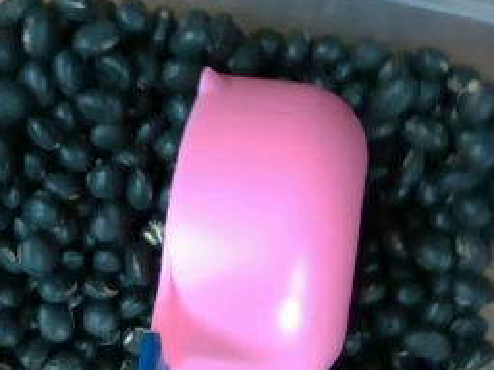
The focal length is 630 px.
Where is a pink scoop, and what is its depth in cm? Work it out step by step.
Position in the image: (271, 168)
Endpoints: (166, 222), (355, 248)
Apparent size = √((355 − 166)² + (248 − 222)²) = 191 px
Physical size ≈ 4.1 cm
Distance = focal length × physical size / apparent size = 630 × 4.1 / 191 = 13.5 cm
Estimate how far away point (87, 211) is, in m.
0.141
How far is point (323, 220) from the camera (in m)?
0.129
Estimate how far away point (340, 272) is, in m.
0.135
